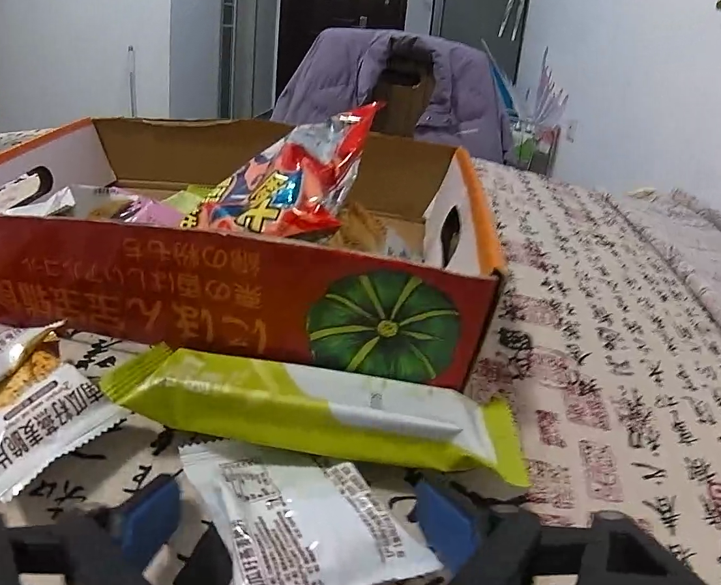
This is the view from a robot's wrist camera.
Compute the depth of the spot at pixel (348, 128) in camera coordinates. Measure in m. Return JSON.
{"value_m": 0.259}
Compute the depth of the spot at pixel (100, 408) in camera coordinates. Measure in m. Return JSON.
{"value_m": 0.154}
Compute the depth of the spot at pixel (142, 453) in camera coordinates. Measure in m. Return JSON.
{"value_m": 0.160}
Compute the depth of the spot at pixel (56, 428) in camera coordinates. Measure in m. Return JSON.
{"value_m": 0.141}
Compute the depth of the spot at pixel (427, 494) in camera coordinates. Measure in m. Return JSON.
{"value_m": 0.122}
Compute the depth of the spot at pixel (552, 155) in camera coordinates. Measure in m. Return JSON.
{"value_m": 1.889}
